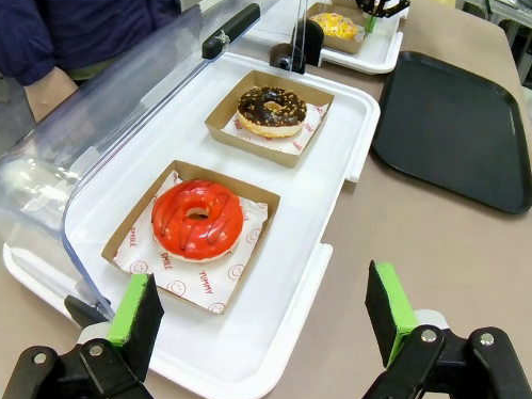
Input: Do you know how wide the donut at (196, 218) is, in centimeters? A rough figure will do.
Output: approx. 9 cm
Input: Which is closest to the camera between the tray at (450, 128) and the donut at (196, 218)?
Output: the donut
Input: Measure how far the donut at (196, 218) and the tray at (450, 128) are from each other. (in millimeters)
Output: approx. 421 mm
